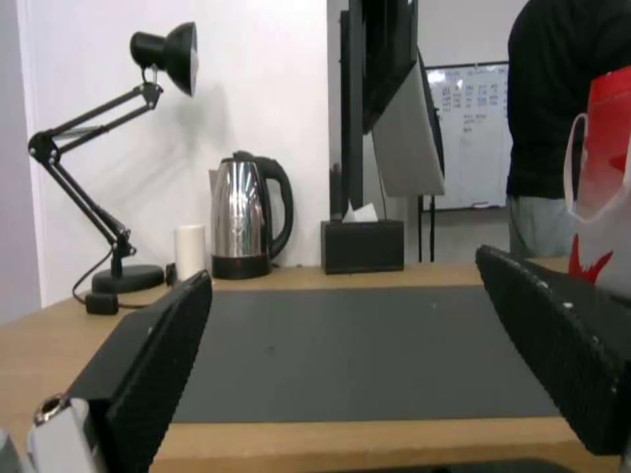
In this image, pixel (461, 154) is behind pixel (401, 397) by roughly 2.545 meters.
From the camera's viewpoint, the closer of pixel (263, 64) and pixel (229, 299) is pixel (229, 299).
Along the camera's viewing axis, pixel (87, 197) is 0.674 meters out.
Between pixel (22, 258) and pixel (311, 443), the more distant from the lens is pixel (22, 258).
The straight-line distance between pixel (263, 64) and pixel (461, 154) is 2.459 meters.
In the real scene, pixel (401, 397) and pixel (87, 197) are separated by 0.707 meters, point to point.
